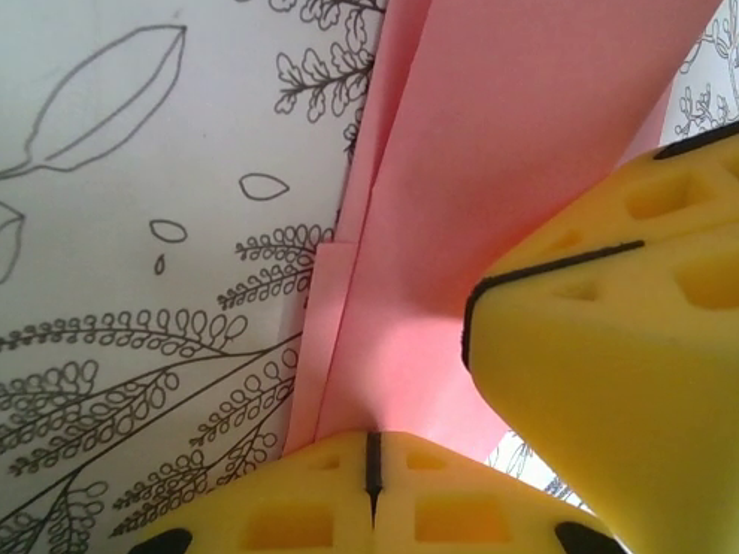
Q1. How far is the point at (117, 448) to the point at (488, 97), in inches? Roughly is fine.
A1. approx 3 in

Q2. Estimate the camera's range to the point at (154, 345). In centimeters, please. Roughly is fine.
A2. Looks like 7 cm.

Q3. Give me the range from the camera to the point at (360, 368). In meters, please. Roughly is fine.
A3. The depth is 0.09 m.

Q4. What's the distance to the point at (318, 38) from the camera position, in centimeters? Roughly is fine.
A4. That's 7 cm.

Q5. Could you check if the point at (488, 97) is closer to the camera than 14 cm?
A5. Yep

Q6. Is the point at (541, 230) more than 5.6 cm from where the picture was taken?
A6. Yep

